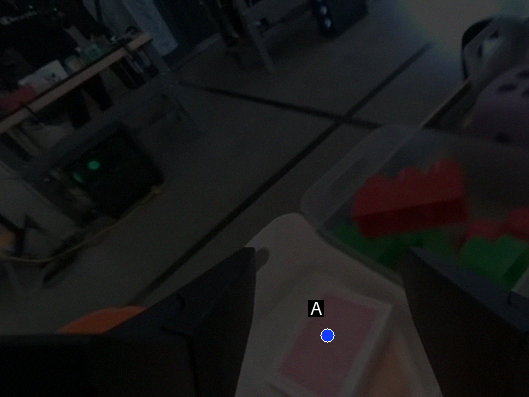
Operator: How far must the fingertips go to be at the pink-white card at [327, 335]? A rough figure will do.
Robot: 19cm.
